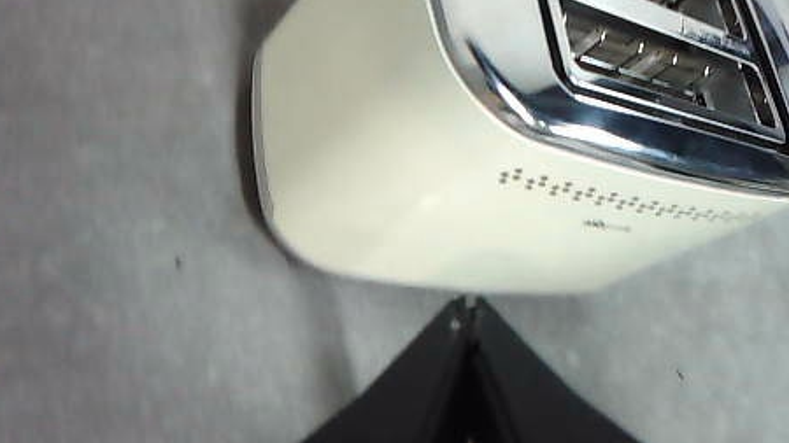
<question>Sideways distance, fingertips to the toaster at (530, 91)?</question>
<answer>22 mm to the right to line up with the toaster at (530, 91).</answer>
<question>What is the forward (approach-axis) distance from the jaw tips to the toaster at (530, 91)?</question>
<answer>About 153 mm along the axis.</answer>
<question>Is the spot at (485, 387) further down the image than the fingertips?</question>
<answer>Yes.</answer>
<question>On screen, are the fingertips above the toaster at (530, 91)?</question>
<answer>No.</answer>
